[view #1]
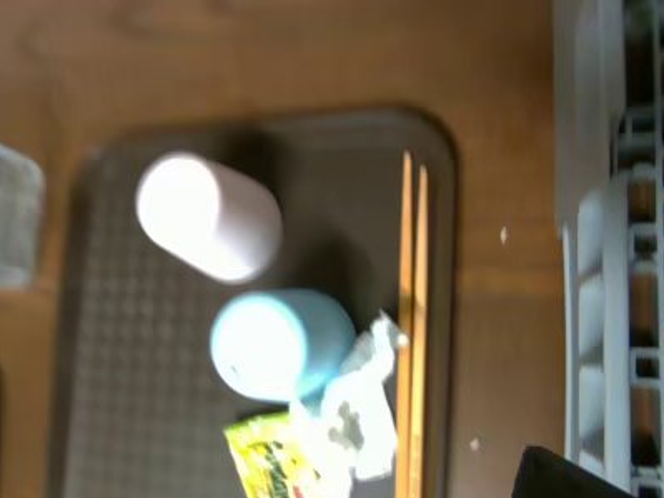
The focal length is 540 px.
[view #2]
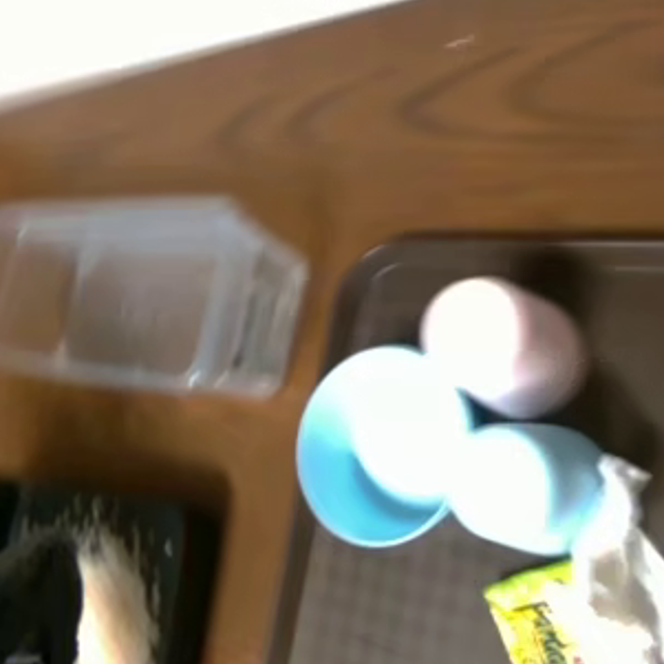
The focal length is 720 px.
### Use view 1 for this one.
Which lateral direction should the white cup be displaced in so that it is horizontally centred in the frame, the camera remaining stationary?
right

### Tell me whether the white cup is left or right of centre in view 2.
right

